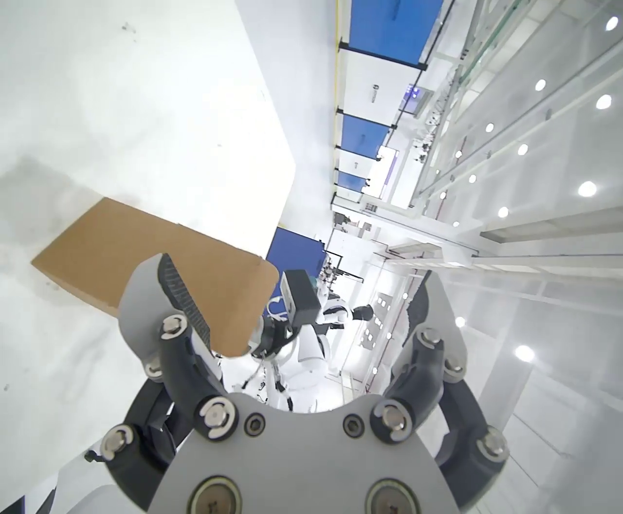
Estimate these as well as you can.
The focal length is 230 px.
Can you tell me which is farther away, pixel x=262, y=325 or the table at x=97, y=97?
Answer: pixel x=262, y=325
How do the carton at x=130, y=245 and pixel x=525, y=220 compare, which is closer to the camera?
Answer: the carton at x=130, y=245
What's the camera's distance to pixel x=517, y=353 (cm)?
Answer: around 396.0 cm
How far does pixel x=133, y=302 lie from the point of view of this shot (cm)?
Answer: around 8.1 cm
Pixel x=532, y=196 is how far from the camera (cm)?
Answer: around 403.8 cm
How far is the carton at x=130, y=245 located from pixel x=206, y=45 (cm)?
Answer: around 23.8 cm
